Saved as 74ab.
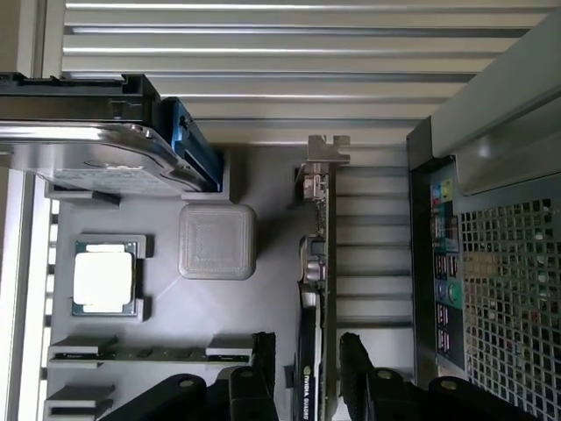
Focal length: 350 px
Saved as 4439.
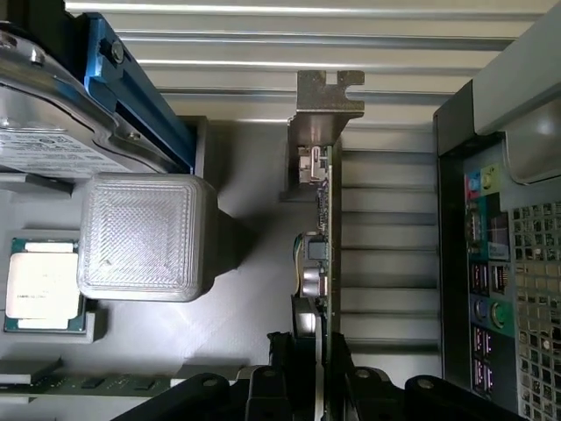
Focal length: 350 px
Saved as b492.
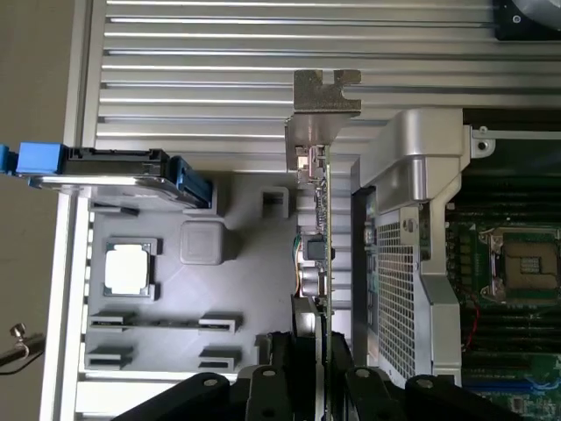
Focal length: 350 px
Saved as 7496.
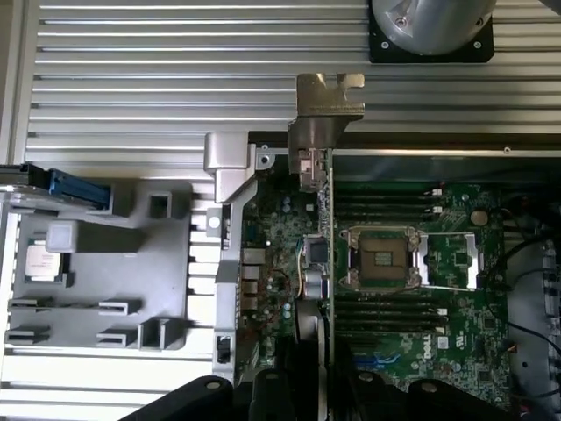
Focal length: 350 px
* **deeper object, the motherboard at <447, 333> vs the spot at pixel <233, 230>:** The motherboard at <447, 333>
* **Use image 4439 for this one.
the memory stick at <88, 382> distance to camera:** 19.2 cm
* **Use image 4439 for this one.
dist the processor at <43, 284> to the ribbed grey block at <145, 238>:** 16.7 cm
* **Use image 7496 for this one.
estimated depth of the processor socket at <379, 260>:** 40.4 cm
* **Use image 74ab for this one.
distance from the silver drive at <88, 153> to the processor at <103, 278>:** 13.6 cm
